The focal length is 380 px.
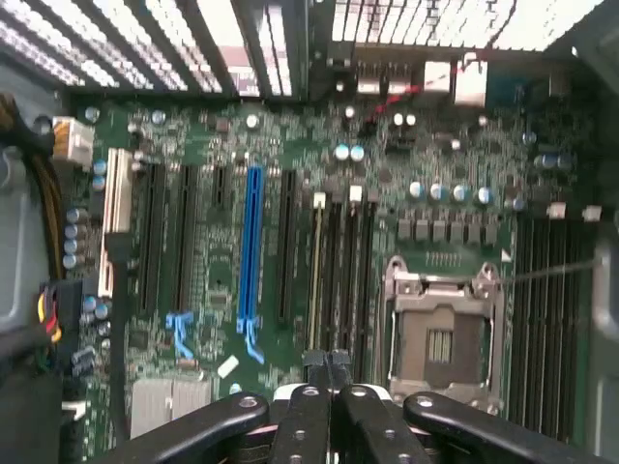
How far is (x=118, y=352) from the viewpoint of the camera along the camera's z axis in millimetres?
224

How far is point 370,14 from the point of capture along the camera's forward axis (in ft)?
0.58

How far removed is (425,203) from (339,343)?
0.325ft

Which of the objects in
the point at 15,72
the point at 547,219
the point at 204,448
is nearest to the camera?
the point at 204,448

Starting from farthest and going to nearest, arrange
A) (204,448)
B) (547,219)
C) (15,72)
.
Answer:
(547,219) → (15,72) → (204,448)

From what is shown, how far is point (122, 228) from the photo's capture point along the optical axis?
0.735ft

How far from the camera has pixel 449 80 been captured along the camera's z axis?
0.21 metres

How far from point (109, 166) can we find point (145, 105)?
4.7 centimetres

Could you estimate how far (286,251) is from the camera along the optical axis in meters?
0.22

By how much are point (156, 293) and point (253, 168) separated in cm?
9.6

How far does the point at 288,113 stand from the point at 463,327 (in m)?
0.17

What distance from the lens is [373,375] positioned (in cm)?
22.7

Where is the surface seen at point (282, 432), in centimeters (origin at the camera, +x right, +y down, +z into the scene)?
(-0.6, 4.4, 8.5)

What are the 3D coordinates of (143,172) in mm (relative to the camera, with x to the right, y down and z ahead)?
(-100, -39, 229)

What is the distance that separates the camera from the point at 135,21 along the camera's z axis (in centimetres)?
15.5

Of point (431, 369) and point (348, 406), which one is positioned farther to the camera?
point (431, 369)

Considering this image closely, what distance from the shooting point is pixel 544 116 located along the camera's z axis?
0.767ft

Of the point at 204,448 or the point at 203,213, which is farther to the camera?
the point at 203,213

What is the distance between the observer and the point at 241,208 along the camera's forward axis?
234 millimetres

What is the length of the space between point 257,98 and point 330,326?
0.14m

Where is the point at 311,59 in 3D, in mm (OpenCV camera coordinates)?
(2, -100, 213)

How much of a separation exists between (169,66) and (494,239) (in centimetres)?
20.5

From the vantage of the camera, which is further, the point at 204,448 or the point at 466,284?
the point at 466,284
